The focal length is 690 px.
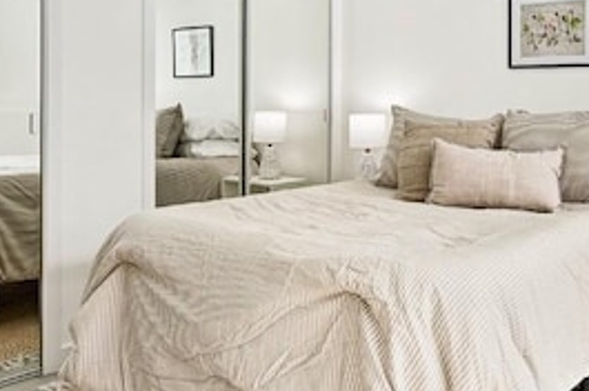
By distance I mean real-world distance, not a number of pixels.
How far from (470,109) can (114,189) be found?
74.1 inches

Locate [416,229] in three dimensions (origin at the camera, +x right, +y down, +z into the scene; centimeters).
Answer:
(41, 11, 228)

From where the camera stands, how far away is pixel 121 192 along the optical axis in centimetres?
342

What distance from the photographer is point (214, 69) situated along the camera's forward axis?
3.77 metres

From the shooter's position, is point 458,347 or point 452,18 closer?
point 458,347

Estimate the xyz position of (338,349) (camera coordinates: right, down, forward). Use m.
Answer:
(0.12, 0.37, 1.72)

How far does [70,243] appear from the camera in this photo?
3270mm

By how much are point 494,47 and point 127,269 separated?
2262 millimetres

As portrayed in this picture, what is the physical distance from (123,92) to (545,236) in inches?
83.7

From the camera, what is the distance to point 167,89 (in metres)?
3.58

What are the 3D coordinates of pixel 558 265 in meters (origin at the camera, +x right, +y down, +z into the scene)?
(0.80, 0.21, 2.01)

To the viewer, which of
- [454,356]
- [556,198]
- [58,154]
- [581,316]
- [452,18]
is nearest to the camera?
[454,356]

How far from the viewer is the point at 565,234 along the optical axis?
2141mm

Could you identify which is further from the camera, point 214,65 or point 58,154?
point 214,65

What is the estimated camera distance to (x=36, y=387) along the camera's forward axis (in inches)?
124

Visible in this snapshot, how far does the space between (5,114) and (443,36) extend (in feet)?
7.34

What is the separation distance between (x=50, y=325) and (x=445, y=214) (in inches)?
71.0

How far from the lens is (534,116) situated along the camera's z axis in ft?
9.81

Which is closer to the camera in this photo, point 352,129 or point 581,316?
point 581,316

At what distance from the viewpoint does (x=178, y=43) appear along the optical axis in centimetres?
361

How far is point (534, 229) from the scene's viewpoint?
216 cm

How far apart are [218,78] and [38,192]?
42.9 inches

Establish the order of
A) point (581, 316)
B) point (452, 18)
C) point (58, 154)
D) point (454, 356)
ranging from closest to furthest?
point (454, 356) < point (581, 316) < point (58, 154) < point (452, 18)
